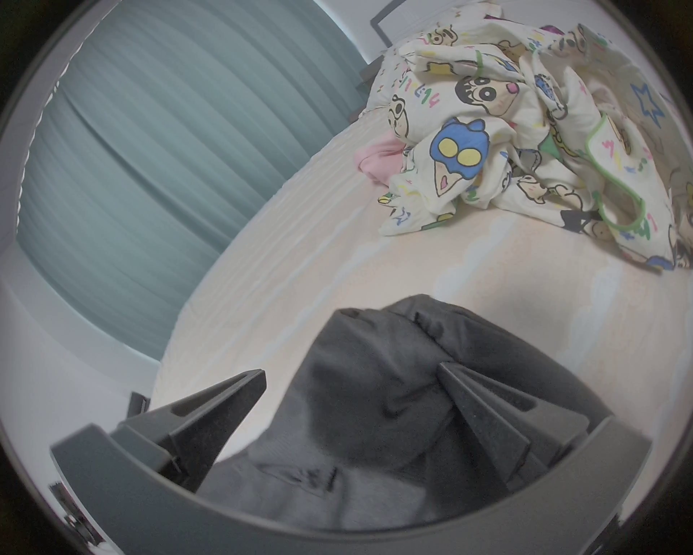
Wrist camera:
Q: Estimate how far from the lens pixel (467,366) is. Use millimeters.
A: 76
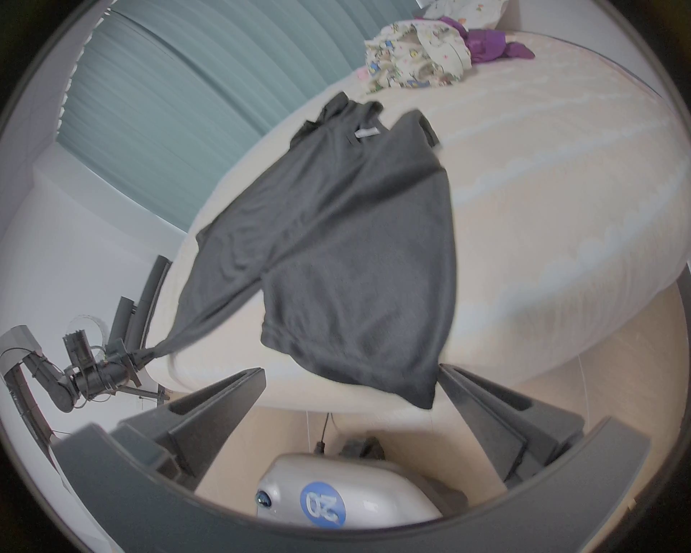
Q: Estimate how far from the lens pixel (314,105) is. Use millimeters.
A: 644
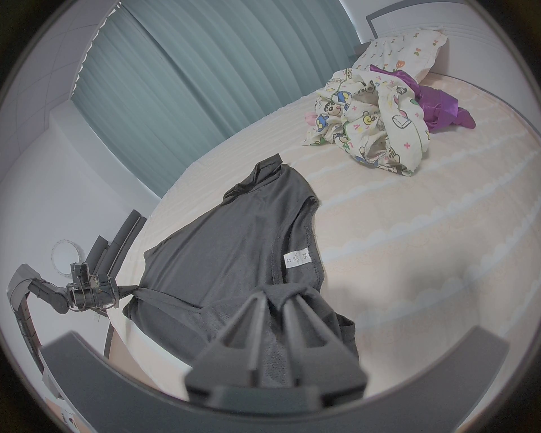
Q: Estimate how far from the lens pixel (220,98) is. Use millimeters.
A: 1144
